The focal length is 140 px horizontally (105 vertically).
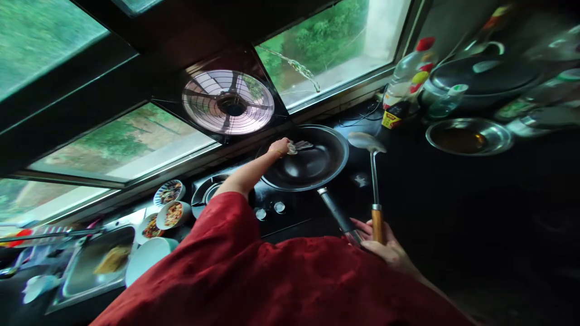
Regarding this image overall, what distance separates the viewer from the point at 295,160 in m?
0.626

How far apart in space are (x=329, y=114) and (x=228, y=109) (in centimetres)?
45.4

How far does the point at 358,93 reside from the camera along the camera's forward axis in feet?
2.113

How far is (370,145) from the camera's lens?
12.71 inches

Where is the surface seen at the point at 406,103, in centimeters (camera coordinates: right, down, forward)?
(38.1, -25.1, 46.6)

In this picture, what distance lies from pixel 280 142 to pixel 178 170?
0.686 metres

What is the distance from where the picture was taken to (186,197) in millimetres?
771

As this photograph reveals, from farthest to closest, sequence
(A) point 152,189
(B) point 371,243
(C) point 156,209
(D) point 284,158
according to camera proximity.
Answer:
(A) point 152,189 > (C) point 156,209 > (D) point 284,158 > (B) point 371,243

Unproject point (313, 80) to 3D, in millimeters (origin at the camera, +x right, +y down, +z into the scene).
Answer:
(88, -405, 542)

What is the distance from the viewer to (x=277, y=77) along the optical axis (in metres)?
3.581

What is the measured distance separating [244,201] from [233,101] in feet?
1.437

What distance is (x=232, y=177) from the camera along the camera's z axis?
1.031ft

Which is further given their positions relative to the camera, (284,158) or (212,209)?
(284,158)

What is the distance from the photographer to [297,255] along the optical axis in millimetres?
187

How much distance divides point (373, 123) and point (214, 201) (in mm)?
729

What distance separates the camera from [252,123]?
0.596 metres

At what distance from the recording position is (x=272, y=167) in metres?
0.495

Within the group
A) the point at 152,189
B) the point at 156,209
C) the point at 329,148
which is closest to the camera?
the point at 329,148

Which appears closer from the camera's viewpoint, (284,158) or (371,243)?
(371,243)

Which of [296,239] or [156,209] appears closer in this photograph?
[296,239]

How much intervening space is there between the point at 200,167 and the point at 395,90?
990mm

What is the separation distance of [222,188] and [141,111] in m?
9.332

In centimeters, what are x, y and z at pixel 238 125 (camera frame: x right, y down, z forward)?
(-21.2, -19.5, 58.1)
